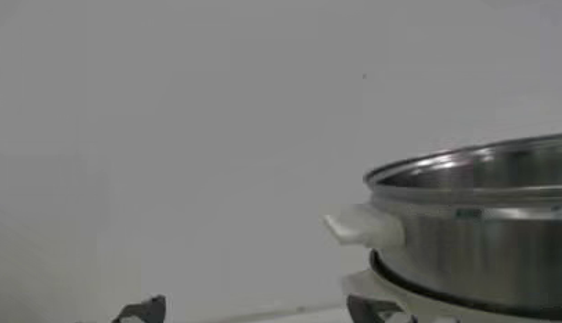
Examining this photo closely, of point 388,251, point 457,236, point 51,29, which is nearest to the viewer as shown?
point 457,236

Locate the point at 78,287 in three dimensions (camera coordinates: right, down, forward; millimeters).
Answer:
(-309, 191, 652)

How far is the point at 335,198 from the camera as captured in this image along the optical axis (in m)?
0.672

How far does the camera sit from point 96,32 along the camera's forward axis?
2.080 feet

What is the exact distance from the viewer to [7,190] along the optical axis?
0.636 metres

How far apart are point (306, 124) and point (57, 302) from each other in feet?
1.516

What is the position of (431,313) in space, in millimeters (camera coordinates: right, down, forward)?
(99, 101, 307)

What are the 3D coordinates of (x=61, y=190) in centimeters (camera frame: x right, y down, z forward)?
(-32.4, 4.2, 64.2)

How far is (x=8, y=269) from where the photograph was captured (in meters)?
0.643

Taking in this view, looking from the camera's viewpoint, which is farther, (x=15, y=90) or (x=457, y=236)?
(x=15, y=90)

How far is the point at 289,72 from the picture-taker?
2.159 ft

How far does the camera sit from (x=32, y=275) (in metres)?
0.647

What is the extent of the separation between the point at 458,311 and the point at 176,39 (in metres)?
0.512

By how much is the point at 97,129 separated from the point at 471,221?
1.736ft

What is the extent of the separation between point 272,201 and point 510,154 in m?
0.307

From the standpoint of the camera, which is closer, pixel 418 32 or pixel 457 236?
pixel 457 236

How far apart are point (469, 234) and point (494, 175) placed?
23.8 centimetres

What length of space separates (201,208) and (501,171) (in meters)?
0.384

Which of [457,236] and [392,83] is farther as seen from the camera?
[392,83]

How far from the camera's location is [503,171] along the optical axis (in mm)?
491

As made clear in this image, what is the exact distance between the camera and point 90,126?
0.640 metres

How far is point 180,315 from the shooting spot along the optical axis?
0.665m

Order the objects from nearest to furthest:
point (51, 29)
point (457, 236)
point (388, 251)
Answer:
point (457, 236)
point (388, 251)
point (51, 29)
